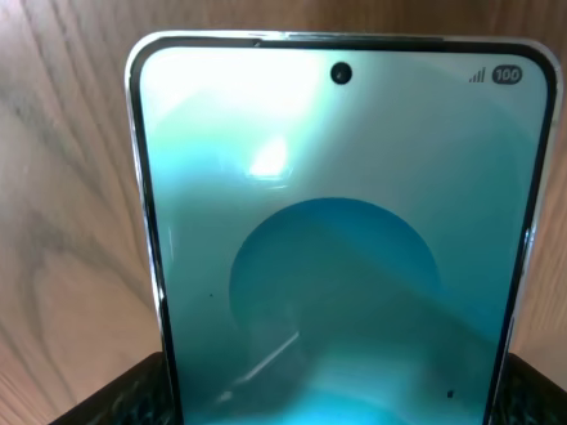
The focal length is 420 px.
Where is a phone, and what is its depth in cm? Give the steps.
Pixel: (342, 152)
Edge pixels: (148, 247), (530, 247)
Size in the image = 530 - 148 = 382 px
True size: about 7.1 cm
Distance = focal length * true size / size in the image = 420 * 7.1 / 382 = 7.8 cm
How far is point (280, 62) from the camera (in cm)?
6.6
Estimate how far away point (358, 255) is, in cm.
7.8
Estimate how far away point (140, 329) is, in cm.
24.5
